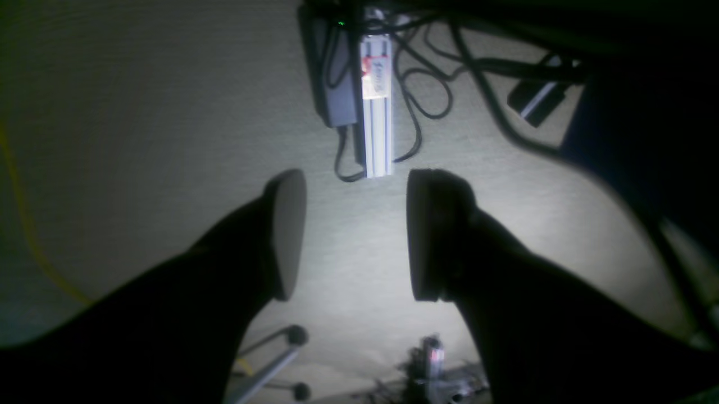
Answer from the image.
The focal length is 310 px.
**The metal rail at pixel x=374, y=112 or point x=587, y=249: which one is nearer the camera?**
The metal rail at pixel x=374, y=112.

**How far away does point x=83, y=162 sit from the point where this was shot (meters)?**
Roughly 0.607 meters.

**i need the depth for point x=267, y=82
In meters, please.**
Roughly 0.591 meters.

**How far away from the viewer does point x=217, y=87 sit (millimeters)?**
Roughly 579 millimeters.

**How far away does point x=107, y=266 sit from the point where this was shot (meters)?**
Roughly 0.752 meters.

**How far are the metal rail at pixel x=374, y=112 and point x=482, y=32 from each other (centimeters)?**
Roughly 27.9 centimeters.

